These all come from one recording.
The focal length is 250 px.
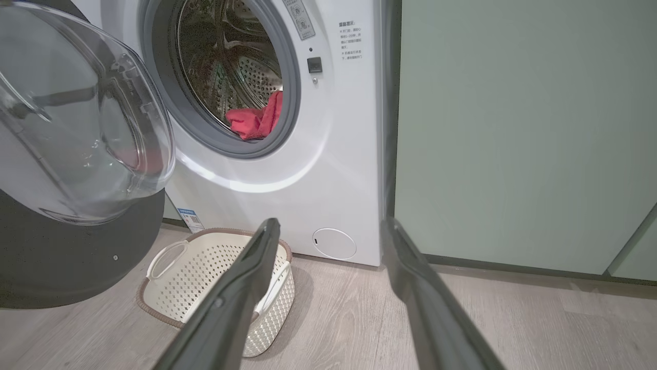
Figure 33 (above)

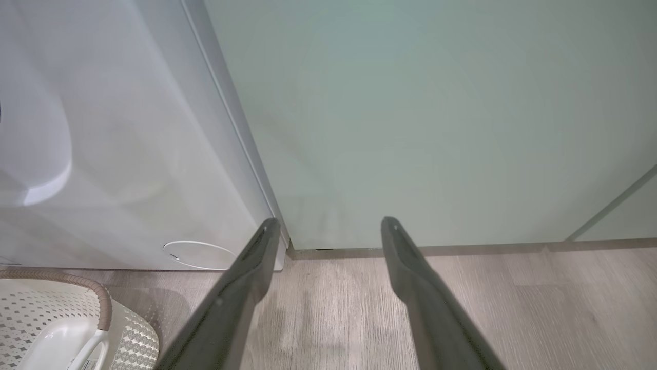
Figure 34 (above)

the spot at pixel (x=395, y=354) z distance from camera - 39.1 centimeters.
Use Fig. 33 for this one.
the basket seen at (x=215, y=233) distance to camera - 66.4 centimeters.
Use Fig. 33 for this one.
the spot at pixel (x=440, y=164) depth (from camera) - 45.5 centimeters.
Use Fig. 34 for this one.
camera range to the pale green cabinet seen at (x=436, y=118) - 21.5 centimeters.
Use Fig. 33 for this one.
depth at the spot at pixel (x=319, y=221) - 61.6 centimeters.
